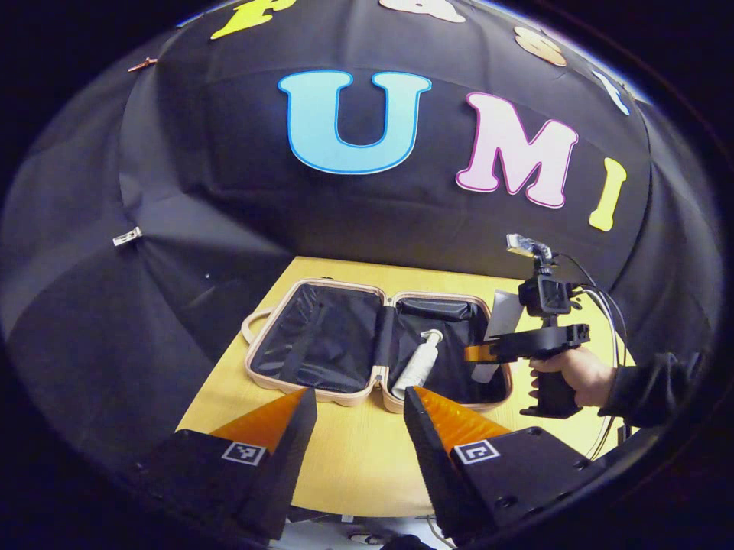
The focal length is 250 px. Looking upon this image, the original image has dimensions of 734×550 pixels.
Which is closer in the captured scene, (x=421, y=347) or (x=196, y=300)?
(x=421, y=347)

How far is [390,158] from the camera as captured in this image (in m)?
0.490

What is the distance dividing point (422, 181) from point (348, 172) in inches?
7.00

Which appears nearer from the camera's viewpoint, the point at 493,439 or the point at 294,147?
the point at 493,439

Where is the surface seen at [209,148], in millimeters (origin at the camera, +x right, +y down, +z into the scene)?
(-402, -377, 457)

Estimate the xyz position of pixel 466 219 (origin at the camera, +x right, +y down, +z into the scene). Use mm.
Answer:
(268, -169, 603)

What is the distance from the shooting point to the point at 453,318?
555 mm

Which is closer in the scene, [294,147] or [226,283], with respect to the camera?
[294,147]

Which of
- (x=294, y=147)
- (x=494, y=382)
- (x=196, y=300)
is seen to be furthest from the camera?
(x=196, y=300)

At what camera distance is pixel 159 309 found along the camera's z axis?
0.515m

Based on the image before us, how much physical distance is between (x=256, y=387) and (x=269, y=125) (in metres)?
0.642

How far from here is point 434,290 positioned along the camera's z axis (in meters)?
0.688

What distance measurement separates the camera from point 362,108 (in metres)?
0.413

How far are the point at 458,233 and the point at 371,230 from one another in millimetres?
241

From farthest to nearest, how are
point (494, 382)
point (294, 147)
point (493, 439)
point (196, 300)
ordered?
point (196, 300) > point (294, 147) > point (494, 382) > point (493, 439)

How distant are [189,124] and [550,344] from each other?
2.904ft

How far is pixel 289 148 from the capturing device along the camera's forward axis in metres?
0.477

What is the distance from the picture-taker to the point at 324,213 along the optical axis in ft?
2.009

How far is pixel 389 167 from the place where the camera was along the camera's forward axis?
0.507m

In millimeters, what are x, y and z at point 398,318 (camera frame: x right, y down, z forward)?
(73, 111, 545)

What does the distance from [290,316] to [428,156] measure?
51.7 centimetres

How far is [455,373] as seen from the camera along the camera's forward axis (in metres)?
0.426

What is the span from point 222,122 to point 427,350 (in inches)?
30.11
